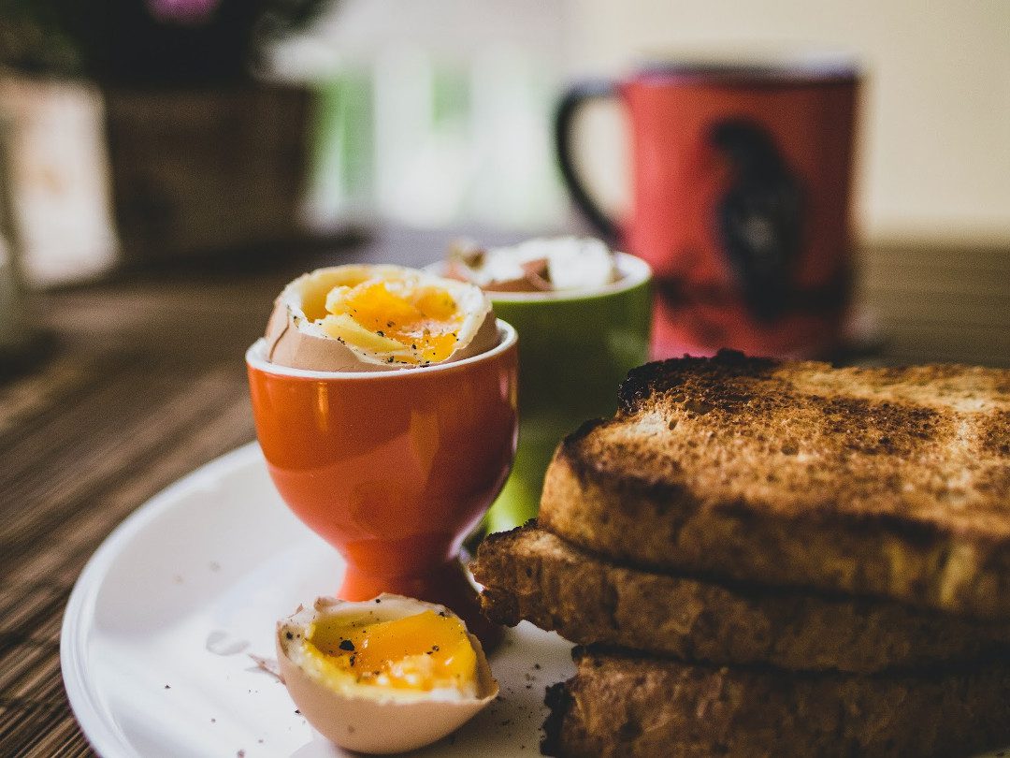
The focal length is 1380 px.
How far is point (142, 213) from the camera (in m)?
0.557
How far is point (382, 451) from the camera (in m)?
0.260
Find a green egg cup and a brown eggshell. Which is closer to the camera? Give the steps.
Green egg cup: pixel (567, 371), depth ≈ 30.4 cm
Brown eggshell: pixel (338, 352), depth ≈ 25.7 cm
Depths: 25.7 < 30.4
Answer: brown eggshell
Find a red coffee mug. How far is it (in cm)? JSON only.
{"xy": [734, 201], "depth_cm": 40.2}
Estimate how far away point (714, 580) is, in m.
0.235
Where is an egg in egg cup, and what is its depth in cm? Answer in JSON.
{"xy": [394, 463], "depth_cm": 26.2}
